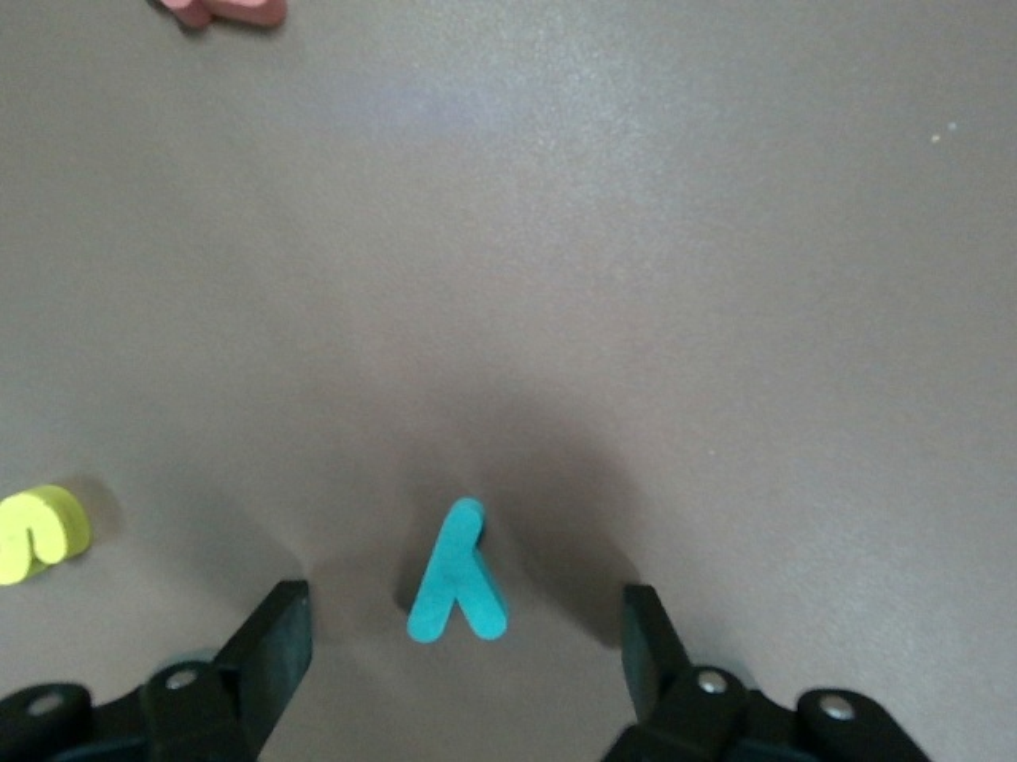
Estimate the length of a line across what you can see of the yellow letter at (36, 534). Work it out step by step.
True size ≈ 1.8 cm
Endpoints: (17, 494), (51, 565)
Size in the image = √((51 − 17)² + (565 − 494)²) = 79 px
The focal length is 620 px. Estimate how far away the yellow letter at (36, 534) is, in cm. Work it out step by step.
Depth = focal length × true size / size in the image = 620 × 1.8 / 79 = 14.1 cm
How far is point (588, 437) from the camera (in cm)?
14.6
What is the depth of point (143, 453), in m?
0.147
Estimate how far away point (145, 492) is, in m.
0.148
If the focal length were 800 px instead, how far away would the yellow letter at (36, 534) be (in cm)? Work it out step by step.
Depth = focal length × true size / size in the image = 800 × 1.8 / 79 = 18.2 cm
